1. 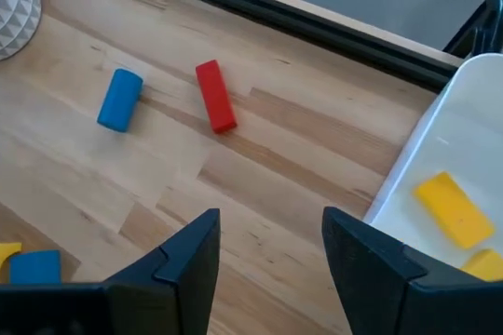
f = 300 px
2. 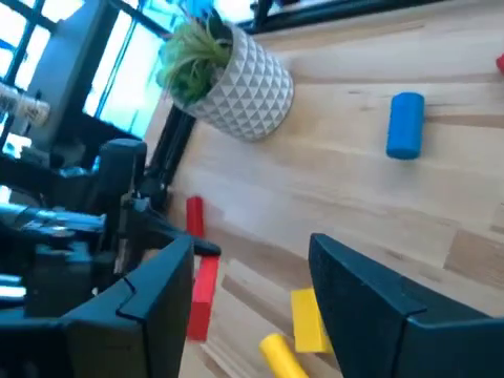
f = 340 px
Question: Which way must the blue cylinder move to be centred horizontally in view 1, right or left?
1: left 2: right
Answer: 2

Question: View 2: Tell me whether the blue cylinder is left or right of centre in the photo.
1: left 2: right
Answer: 2

